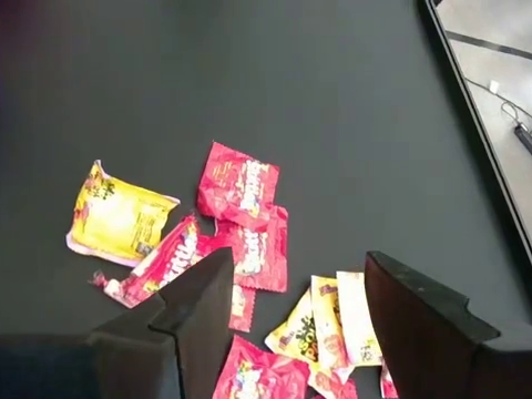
Please estimate the fingertips' distance from the yellow packet @ (120, 216).
=> 22.1cm
